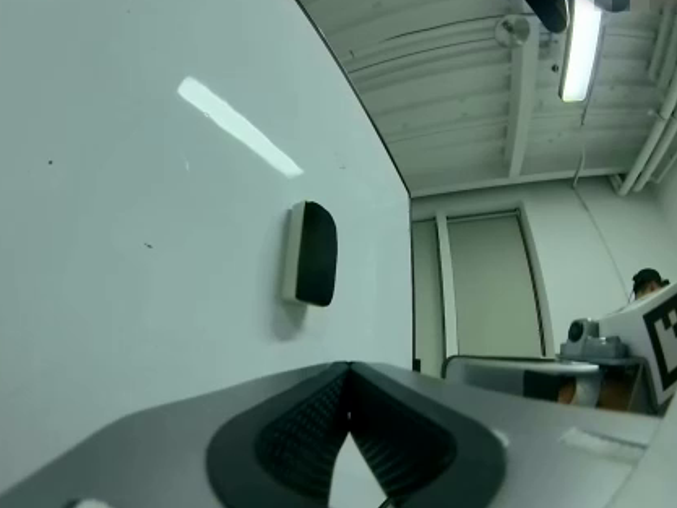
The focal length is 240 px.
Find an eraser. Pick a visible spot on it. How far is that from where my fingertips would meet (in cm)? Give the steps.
Where the fingertips would meet: at (368, 359), depth: about 11.0 cm
Eraser: at (312, 254), depth: about 25.1 cm
Ahead = object depth - fingertip depth = 25.1 - 11.0 = 14.1 cm
Right of the fingertips: about -4.9 cm
Down from the fingertips: about -4.6 cm
Distance = sqrt(ahead^2 + right^2 + down^2) = sqrt(14.1^2 + (-4.9)^2 + (-4.6)^2) = 15.6 cm
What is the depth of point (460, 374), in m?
0.13
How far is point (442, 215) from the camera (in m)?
2.17
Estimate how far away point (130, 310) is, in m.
0.12
